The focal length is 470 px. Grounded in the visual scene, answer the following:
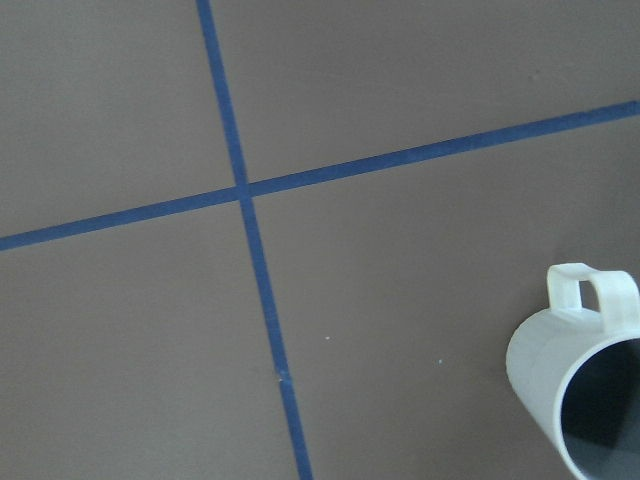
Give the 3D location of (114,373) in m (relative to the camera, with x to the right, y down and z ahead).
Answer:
(-0.154, 0.098, 0.348)

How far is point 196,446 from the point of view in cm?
34.1

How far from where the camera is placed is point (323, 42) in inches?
12.63

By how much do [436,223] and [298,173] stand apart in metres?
0.101

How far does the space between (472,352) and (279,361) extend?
0.438 feet

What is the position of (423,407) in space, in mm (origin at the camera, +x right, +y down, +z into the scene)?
(71, 113, 320)

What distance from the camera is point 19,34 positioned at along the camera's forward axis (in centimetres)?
35.0

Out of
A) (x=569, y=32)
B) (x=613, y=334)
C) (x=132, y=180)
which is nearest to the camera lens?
(x=613, y=334)

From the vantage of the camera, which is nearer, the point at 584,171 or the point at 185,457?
the point at 584,171

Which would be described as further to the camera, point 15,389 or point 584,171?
point 15,389

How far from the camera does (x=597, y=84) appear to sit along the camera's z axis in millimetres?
299

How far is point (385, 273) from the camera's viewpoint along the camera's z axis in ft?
1.051

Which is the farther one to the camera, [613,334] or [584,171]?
[584,171]

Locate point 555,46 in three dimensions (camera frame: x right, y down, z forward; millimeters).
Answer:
(153, -128, 301)

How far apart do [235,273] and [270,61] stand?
5.97 inches

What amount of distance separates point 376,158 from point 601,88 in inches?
5.92

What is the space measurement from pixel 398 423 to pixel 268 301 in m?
0.124

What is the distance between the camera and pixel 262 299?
332 millimetres

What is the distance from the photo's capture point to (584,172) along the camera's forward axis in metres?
0.302

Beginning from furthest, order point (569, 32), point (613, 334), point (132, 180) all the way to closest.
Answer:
point (132, 180) → point (569, 32) → point (613, 334)

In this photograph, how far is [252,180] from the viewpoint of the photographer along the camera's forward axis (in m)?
0.330

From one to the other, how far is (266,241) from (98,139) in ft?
0.484

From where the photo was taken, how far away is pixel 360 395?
325mm
